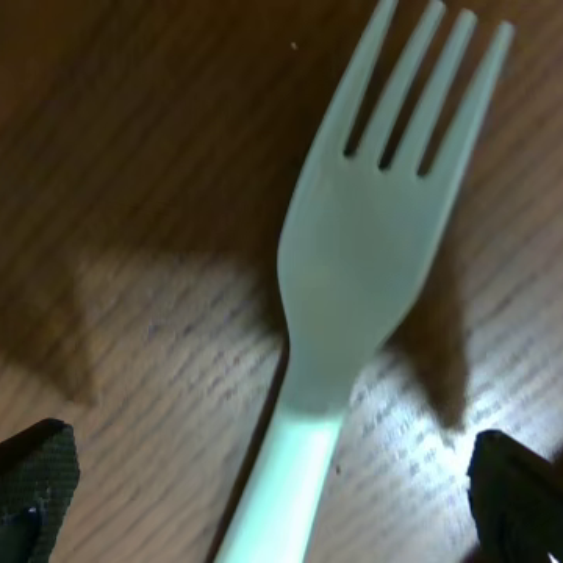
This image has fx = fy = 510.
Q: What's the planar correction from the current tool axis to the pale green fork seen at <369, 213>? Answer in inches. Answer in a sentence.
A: The in-plane displacement from the gripper axis to the pale green fork seen at <369, 213> amounts to 0.7 inches right and 1.8 inches up.
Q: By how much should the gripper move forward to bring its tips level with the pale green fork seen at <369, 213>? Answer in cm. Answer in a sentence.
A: The forward distance from the fingertips along the gripper's axis to the pale green fork seen at <369, 213> is 1.4 centimetres.
